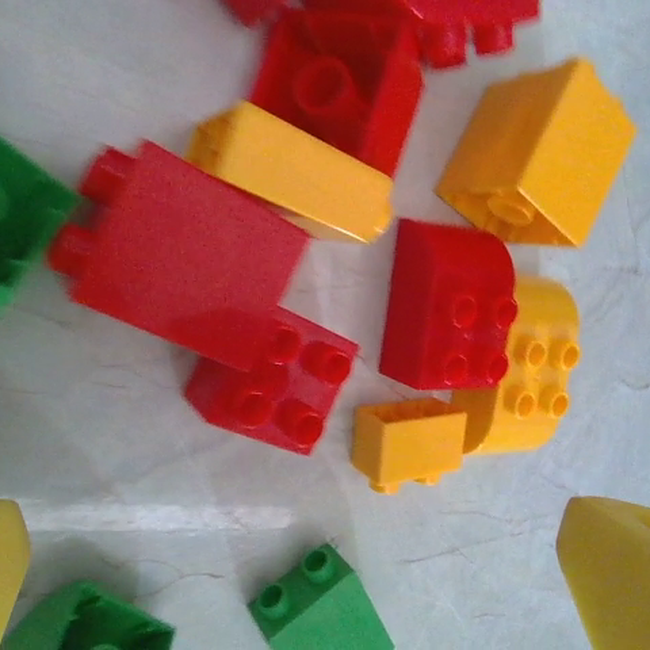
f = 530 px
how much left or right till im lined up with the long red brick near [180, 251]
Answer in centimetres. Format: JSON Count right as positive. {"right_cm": -2.1}
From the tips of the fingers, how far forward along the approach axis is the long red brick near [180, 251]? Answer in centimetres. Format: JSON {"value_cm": 2.7}
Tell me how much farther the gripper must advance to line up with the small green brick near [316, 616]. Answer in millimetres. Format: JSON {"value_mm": 31}
